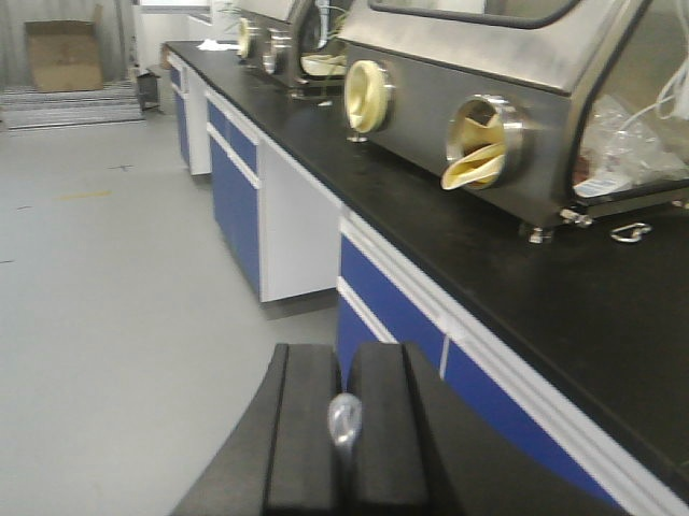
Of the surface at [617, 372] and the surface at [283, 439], the surface at [283, 439] is higher.
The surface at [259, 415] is 28.7 centimeters above the countertop.
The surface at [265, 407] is 28.6 centimeters above the countertop.
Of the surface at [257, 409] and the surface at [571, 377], the surface at [571, 377] is lower.
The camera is 35.7 centimeters above the countertop.
